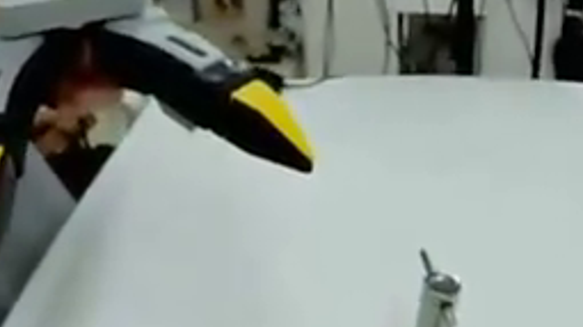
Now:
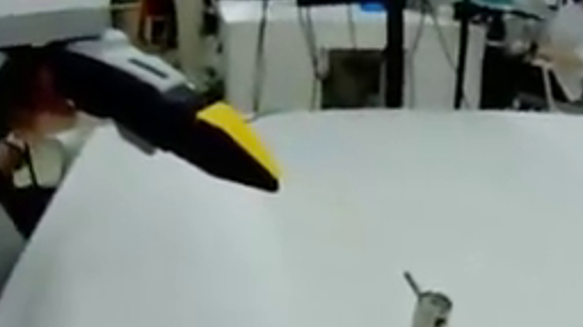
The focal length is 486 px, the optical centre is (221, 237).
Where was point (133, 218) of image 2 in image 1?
[179, 185]
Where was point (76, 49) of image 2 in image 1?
[114, 27]
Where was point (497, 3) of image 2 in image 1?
out of view
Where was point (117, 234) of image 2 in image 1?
[162, 201]
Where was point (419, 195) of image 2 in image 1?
[471, 169]
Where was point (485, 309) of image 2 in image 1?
[521, 295]
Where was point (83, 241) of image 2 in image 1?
[128, 207]
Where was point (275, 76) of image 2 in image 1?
[344, 41]
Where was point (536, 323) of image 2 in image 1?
[573, 314]
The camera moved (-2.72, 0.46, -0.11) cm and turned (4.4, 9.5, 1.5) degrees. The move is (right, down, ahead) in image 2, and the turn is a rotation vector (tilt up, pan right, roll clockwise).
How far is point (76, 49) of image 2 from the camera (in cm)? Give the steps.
Same point in image 1: (114, 27)
Lens distortion: too large to triangulate
Estimated depth ≈ 22.4 cm
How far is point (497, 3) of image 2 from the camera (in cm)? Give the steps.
Same point in image 1: out of view, so can't triangulate
Estimated depth ≈ 150.6 cm
